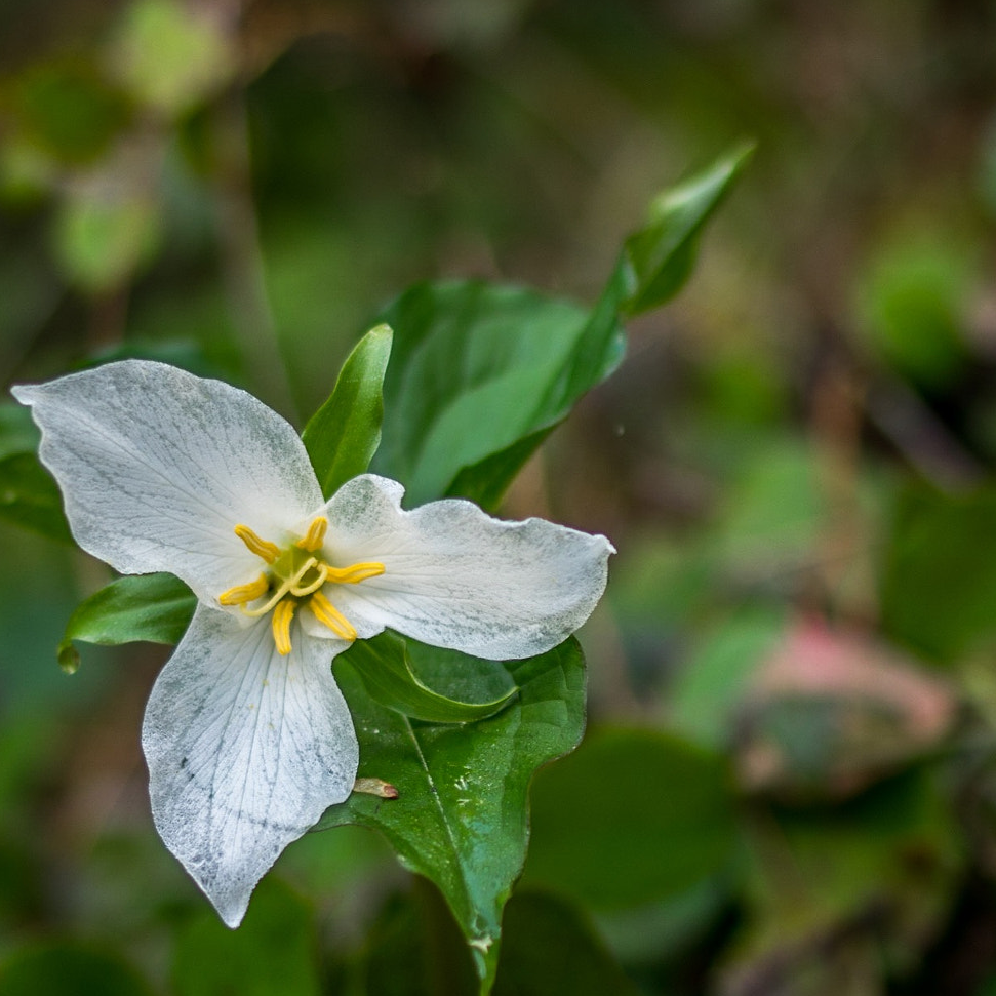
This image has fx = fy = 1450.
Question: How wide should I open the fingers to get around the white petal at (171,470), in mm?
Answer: Side to side, the width of the white petal at (171,470) is about 26 millimeters.

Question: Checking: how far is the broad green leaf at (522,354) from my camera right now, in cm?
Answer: Relative to the camera, the broad green leaf at (522,354) sits at a depth of 20.9 centimeters.

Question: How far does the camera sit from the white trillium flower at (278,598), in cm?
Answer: The white trillium flower at (278,598) lies at roughly 18.4 centimeters from the camera.

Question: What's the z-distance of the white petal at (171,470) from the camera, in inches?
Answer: The camera is separated from the white petal at (171,470) by 7.1 inches.

